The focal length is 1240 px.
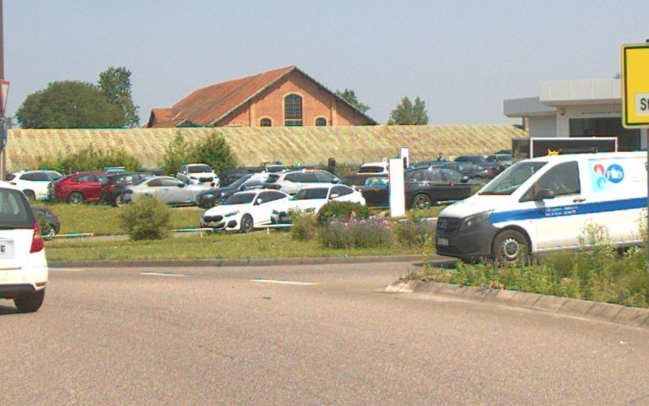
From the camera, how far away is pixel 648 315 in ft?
43.8

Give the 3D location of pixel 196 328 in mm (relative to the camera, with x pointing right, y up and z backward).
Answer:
(-1314, -1229, -12847)

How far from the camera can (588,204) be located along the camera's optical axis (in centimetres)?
2165

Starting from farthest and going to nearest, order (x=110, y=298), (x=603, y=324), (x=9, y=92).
1. (x=9, y=92)
2. (x=110, y=298)
3. (x=603, y=324)

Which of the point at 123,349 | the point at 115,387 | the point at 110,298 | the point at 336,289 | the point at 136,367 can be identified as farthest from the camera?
the point at 336,289

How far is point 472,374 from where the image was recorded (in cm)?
971

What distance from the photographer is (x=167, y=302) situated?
51.1 ft

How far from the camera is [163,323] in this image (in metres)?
13.4

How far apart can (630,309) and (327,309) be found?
11.4 ft

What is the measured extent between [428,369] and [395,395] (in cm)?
120

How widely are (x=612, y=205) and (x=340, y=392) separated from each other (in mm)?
13848

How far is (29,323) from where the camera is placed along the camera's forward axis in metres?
13.3

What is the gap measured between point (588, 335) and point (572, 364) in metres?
2.01

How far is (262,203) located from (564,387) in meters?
36.9

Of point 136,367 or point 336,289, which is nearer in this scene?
point 136,367

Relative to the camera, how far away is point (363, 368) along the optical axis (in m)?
9.95

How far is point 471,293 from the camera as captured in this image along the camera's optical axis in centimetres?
1616

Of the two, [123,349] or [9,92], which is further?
[9,92]

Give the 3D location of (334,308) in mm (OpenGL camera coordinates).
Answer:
(115, -1191, -14823)

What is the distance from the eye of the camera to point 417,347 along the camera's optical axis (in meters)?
11.3

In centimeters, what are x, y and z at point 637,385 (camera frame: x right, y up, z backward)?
(228, -127, -903)

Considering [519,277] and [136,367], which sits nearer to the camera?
[136,367]

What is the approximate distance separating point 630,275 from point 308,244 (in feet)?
43.1
